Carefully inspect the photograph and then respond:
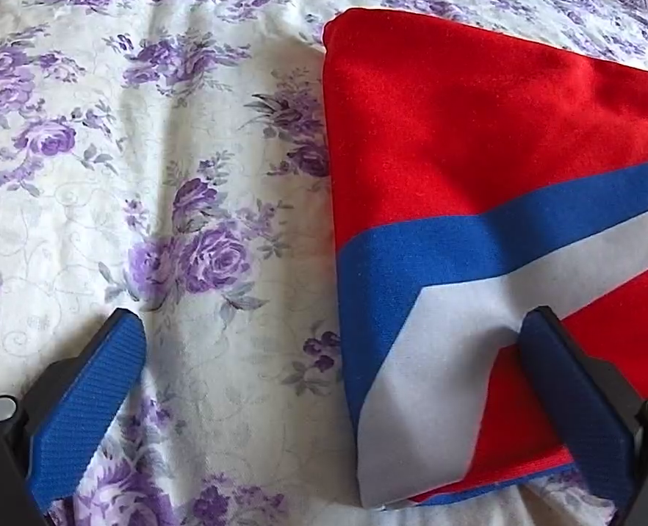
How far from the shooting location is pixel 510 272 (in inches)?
4.48

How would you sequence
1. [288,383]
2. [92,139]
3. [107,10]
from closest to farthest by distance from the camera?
[288,383] < [92,139] < [107,10]

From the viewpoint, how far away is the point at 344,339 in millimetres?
107

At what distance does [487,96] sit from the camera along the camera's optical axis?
146mm

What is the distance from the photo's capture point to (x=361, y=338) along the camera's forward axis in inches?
4.11

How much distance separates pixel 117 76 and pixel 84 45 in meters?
0.024

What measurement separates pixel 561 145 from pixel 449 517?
118mm

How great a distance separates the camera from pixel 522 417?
9.3 cm

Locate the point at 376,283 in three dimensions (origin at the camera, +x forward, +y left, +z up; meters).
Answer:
(0.110, -0.013, -0.005)

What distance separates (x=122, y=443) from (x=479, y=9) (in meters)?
0.337

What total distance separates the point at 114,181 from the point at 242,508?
0.099m

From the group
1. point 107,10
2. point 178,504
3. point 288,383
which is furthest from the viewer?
point 107,10

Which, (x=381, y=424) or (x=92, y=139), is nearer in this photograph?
(x=381, y=424)

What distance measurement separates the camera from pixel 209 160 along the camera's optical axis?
0.484 feet

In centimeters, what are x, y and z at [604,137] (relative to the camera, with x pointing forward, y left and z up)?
(13.4, -10.0, 4.1)

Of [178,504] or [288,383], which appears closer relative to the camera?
[178,504]

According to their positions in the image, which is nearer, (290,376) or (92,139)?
(290,376)

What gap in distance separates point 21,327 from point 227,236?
65 mm

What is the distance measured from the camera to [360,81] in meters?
0.155

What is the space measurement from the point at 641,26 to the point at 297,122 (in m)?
0.530

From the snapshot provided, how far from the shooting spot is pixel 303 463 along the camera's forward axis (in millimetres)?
97

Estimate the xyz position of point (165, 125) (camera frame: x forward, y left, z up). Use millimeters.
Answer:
(154, 59, 49)

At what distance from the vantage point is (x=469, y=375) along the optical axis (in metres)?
0.098
